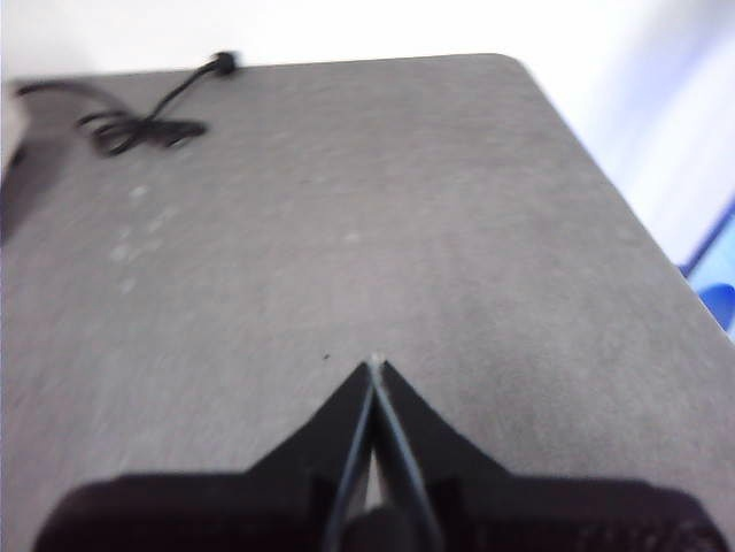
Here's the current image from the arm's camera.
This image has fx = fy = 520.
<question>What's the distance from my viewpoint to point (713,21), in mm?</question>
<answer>Approximately 829 millimeters.</answer>
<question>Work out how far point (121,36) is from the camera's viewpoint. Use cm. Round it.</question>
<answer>Approximately 71 centimeters.</answer>
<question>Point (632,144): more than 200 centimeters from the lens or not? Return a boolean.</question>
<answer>False</answer>
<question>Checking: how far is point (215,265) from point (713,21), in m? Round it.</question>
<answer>Approximately 0.87 meters.</answer>
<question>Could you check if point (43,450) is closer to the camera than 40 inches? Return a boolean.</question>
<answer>True</answer>
